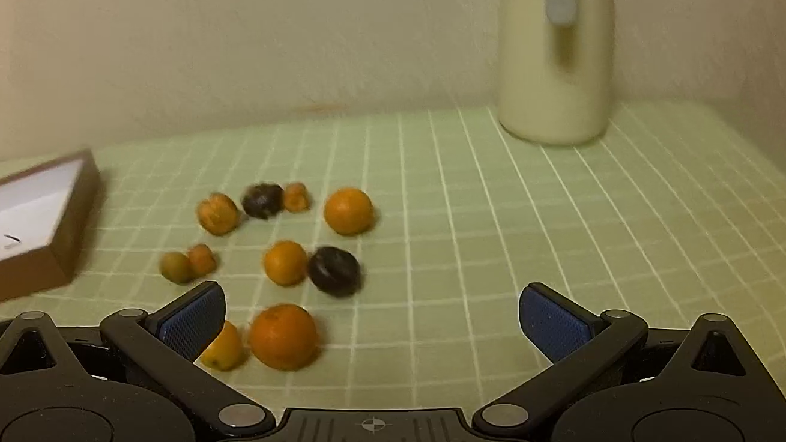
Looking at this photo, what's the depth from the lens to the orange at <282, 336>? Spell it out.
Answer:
twenty-five centimetres
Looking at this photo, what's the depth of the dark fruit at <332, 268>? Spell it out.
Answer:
thirty centimetres
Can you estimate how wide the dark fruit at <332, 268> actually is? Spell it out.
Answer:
four centimetres
